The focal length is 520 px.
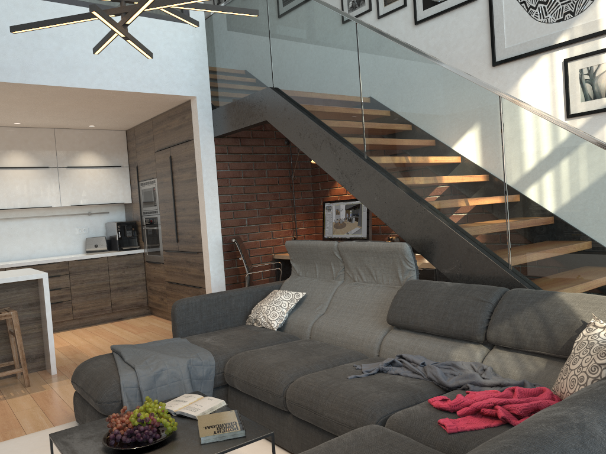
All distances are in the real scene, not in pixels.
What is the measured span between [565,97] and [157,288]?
4812 mm

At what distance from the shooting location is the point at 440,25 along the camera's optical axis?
4.43 meters

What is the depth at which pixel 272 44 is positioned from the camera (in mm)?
4410

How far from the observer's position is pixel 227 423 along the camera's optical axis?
2.16m

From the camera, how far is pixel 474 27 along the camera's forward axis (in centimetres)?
418

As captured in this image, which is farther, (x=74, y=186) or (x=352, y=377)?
(x=74, y=186)

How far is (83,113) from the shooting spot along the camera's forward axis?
18.3 feet

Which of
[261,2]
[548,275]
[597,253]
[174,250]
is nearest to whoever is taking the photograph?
[597,253]

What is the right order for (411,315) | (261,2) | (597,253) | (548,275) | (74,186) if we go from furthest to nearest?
1. (74,186)
2. (261,2)
3. (411,315)
4. (548,275)
5. (597,253)

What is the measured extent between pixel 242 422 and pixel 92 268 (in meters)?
4.73

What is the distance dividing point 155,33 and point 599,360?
453 cm

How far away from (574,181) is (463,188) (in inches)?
24.9

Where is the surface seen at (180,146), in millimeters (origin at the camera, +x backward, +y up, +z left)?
(-5549, 848, 1298)

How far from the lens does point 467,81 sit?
294 centimetres

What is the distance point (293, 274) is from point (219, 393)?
51.3 inches

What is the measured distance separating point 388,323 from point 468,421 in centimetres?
109

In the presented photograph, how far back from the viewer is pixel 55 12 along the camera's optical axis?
440 centimetres

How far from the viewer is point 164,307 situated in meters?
6.27

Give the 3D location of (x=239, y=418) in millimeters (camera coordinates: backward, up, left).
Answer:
(-2203, -806, 267)

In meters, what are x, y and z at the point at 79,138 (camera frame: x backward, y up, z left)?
(-6.47, 1.09, 2.76)

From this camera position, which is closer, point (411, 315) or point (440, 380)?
point (440, 380)

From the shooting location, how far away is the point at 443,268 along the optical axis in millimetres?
3124

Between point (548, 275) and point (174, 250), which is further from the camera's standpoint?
point (174, 250)
